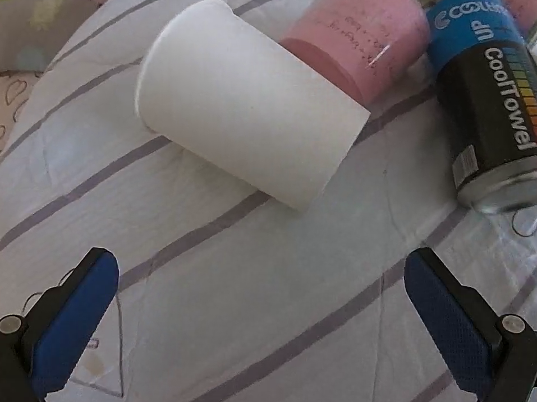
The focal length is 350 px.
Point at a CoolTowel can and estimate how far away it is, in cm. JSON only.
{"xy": [492, 92], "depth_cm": 12.7}
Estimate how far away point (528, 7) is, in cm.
15.7
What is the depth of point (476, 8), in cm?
14.7
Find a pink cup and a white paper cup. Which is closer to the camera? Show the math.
Pink cup: at (365, 31), depth ≈ 15.0 cm
White paper cup: at (217, 87), depth ≈ 13.0 cm
Depths: 13.0 < 15.0
Answer: white paper cup
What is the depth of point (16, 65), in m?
0.831
